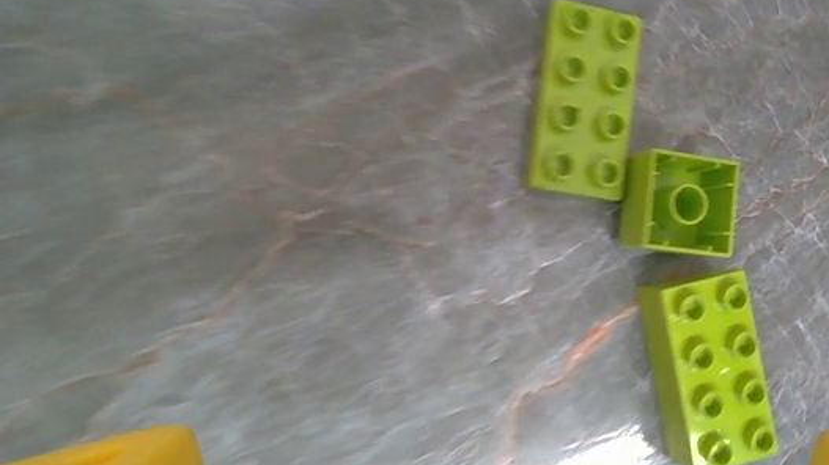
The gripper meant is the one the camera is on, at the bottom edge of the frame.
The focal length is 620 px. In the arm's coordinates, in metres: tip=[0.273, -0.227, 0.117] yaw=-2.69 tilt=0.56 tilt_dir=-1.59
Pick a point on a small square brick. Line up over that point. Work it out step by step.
Small square brick: at (681, 200)
Going straight down, the gripper lands at: (414, 352)
Error right in the picture ≈ 0.087 m
Error up in the picture ≈ 0.048 m
Picture right, in the arm's axes = (cos(yaw), sin(yaw)) = (cos(-2.69), sin(-2.69)) = (-0.900, -0.436)
Picture up, in the arm's axes = (-sin(yaw), cos(yaw)) = (0.436, -0.900)
Move = error right * picture right + error up * picture up = 0.087 * (-0.900, -0.436) + 0.048 * (0.436, -0.900) = (-0.057, -0.081) m
New position = tip + move = (0.273, -0.227) + (-0.057, -0.081) = (0.216, -0.308) m
Length of the move = sqrt((-0.057)^2 + (-0.081)^2) = 0.099 m
Lined up to begin with (within 0.02 m)? 0.099 >= 0.02, so no
